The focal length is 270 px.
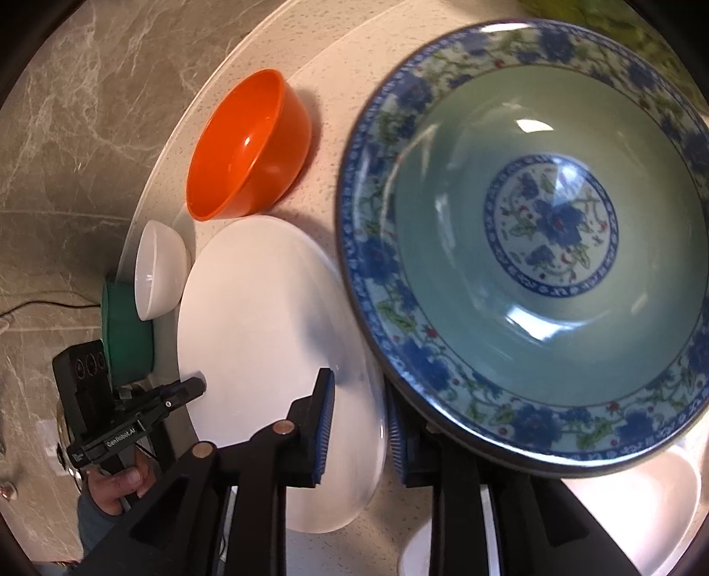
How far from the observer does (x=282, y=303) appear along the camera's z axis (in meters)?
0.16

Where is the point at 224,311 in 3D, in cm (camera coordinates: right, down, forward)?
(-9.8, 0.6, 18.7)

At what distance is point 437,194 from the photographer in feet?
0.33

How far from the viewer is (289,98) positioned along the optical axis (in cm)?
11.7

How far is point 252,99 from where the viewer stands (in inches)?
6.39

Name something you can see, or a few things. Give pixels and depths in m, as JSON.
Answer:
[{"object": "floral bowl", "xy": [545, 247], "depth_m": 0.087}]

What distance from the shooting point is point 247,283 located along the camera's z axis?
17.0cm

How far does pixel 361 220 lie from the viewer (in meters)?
0.09

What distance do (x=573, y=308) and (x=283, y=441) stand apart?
4.43 inches

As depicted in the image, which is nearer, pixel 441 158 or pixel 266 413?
pixel 441 158

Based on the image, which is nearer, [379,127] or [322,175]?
[379,127]

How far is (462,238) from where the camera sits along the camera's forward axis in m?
0.10

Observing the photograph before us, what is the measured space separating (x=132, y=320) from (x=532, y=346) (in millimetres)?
499

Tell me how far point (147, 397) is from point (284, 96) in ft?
0.83

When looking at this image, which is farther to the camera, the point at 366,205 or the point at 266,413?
the point at 266,413

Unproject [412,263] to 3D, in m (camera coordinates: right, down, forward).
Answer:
(0.020, -0.014, 0.093)

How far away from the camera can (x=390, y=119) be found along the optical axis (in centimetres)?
8.0

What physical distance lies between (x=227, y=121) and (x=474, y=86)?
197mm
